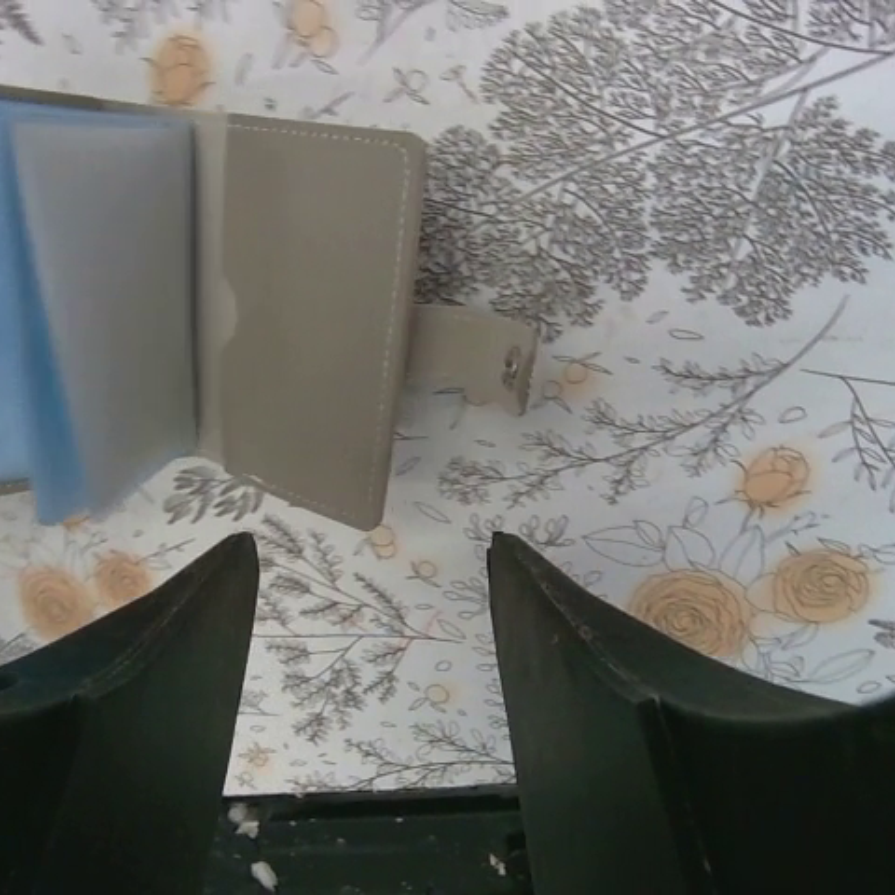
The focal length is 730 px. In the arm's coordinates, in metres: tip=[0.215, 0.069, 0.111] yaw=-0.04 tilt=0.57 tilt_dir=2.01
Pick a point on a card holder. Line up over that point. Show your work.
Card holder: at (302, 299)
Spot straight below the gripper: (462, 410)
Offset right in the picture ≈ -0.036 m
Offset up in the picture ≈ 0.042 m
Picture right, in the arm's axes = (cos(yaw), sin(yaw)) = (cos(-0.04), sin(-0.04)) = (0.999, -0.040)
Picture up, in the arm's axes = (-sin(yaw), cos(yaw)) = (0.040, 0.999)
Move = offset right × picture right + offset up × picture up = -0.036 × (0.999, -0.040) + 0.042 × (0.040, 0.999) = (-0.034, 0.043) m
Goal = tip + move = (0.215, 0.069) + (-0.034, 0.043) = (0.181, 0.112) m
Length of the move = √((-0.034)² + 0.043²) = 0.055 m
Lined up before moving (within 0.02 m)? 0.055 ≥ 0.02, so no
